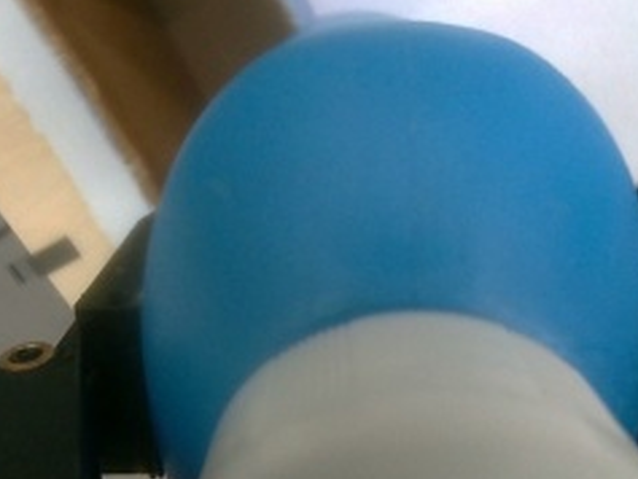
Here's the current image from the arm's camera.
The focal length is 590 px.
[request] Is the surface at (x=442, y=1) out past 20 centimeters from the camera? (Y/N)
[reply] Y
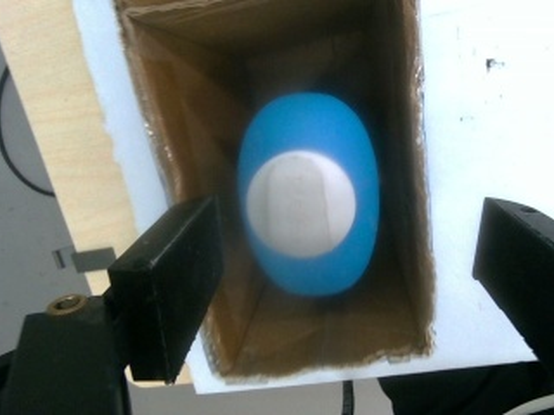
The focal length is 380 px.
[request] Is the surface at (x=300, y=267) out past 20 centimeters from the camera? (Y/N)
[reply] N
